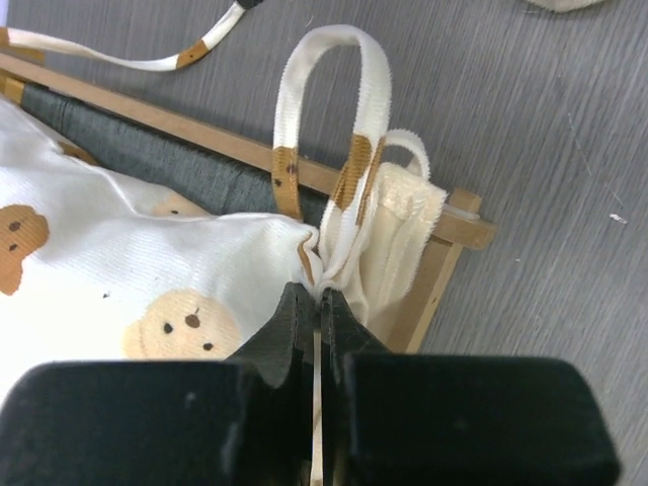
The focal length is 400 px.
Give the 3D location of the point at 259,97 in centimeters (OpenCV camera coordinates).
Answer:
(-5.0, -11.2, 30.2)

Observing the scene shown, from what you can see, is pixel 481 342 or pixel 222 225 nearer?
pixel 222 225

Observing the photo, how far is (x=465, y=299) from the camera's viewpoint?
248 mm

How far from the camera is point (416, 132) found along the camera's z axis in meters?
0.25

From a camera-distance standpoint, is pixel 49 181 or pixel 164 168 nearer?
pixel 49 181

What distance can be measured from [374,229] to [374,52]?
0.06m

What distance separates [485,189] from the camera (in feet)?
0.79

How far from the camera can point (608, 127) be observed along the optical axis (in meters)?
0.21

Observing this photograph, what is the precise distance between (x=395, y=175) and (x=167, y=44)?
0.968 ft

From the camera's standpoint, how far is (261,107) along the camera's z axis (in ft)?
0.99

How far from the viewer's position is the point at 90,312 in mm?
134

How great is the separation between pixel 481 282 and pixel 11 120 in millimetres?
282

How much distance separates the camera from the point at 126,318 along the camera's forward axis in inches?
5.24

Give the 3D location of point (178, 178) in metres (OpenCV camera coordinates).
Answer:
(-0.087, -0.039, 0.235)

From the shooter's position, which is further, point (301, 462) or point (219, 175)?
point (219, 175)

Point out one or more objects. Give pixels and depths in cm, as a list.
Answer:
- cream bear-print cushion (120,254): 14.4 cm

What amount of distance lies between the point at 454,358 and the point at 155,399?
1.00 inches

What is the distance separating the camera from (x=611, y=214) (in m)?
0.21
